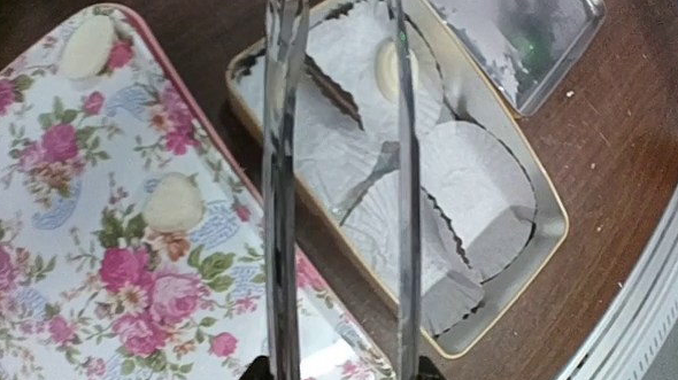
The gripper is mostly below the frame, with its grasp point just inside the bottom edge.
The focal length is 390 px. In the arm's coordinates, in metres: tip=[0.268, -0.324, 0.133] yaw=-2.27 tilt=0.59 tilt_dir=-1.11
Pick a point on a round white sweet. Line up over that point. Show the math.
Round white sweet: at (89, 47)
Spot straight below the gripper: (286, 293)
Gap right in the image ≈ -0.117 m
Gap up in the image ≈ 0.131 m
Image right, in the arm's axes = (cos(yaw), sin(yaw)) = (cos(-2.27), sin(-2.27)) = (-0.644, -0.765)
Image up, in the arm's axes = (-sin(yaw), cos(yaw)) = (0.765, -0.644)
Move = gap right × image right + gap up × image up = -0.117 × (-0.644, -0.765) + 0.131 × (0.765, -0.644) = (0.176, 0.005) m
New position = tip + move = (0.268, -0.324) + (0.176, 0.005) = (0.444, -0.319) m
Distance to move = √(0.176² + 0.005²) = 0.176 m
Lined up before the move (within 0.02 m)? 0.176 ≥ 0.02, so no
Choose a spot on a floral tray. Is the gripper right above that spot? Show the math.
Floral tray: at (83, 301)
Spot straight below the gripper: (286, 293)
Gap right in the image ≈ -0.118 m
Gap up in the image ≈ -0.009 m
Image right, in the arm's axes = (cos(yaw), sin(yaw)) = (cos(-2.27), sin(-2.27)) = (-0.644, -0.765)
Image up, in the arm's axes = (-sin(yaw), cos(yaw)) = (0.765, -0.644)
Move = gap right × image right + gap up × image up = -0.118 × (-0.644, -0.765) + (-0.009) × (0.765, -0.644) = (0.069, 0.096) m
New position = tip + move = (0.268, -0.324) + (0.069, 0.096) = (0.337, -0.228) m
Distance to move = √(0.069² + 0.096²) = 0.118 m
Lined up (within 0.02 m)? 0.118 ≥ 0.02, so no
